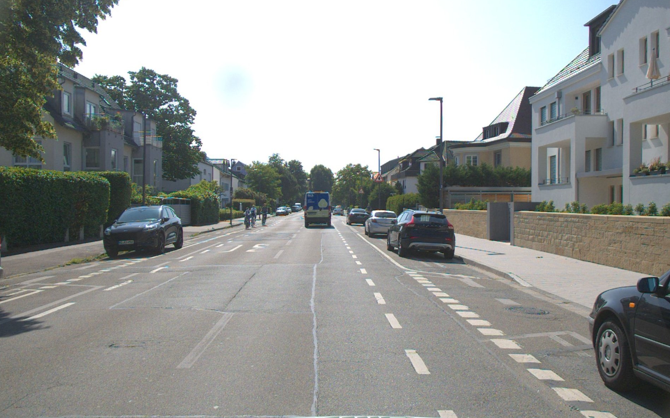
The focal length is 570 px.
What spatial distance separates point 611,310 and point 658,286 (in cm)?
111

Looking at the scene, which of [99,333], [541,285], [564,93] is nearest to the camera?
[99,333]

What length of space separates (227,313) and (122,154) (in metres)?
34.8

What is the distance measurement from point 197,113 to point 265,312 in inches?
2146

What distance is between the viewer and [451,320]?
26.1 feet

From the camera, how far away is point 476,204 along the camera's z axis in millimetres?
30547

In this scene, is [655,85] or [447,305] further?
[655,85]

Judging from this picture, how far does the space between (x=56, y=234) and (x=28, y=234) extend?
7.21 ft

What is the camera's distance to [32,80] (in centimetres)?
1551

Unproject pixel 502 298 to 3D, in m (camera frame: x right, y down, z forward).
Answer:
(3.00, 1.52, 10.25)

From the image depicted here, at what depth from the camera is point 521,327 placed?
766 cm

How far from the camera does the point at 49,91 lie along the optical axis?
1499cm

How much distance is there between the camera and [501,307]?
9195mm

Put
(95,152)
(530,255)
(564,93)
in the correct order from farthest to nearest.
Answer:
(95,152)
(564,93)
(530,255)

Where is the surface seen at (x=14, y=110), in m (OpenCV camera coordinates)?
(-7.07, -2.07, 12.68)

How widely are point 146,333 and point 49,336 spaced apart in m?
1.14

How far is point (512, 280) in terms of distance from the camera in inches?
517

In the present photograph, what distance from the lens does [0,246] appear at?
9.81 metres

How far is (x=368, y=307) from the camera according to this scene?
8919mm

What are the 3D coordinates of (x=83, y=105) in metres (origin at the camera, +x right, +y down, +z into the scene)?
(-16.55, -6.53, 37.77)

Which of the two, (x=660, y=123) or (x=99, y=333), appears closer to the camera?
(x=99, y=333)

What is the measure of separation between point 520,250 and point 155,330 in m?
15.3
